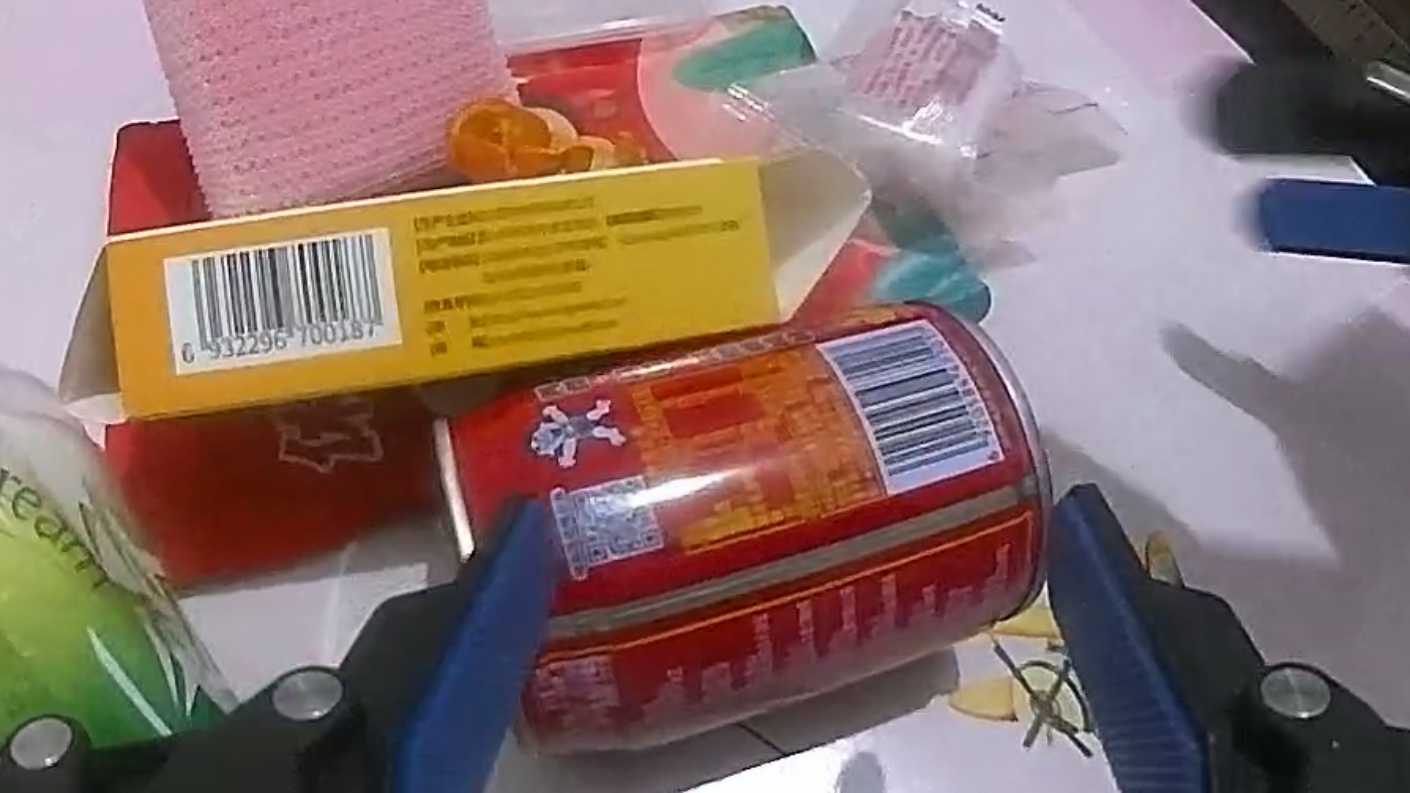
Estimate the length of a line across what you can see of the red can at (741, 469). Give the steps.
Real size ≈ 5.6 cm
Opposite edges: (706, 347), (806, 694)
Size in the image = √((806 - 706)² + (694 - 347)²) = 361 px
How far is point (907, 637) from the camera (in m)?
0.143
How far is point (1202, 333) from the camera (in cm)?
25.5
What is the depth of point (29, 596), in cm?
10.3
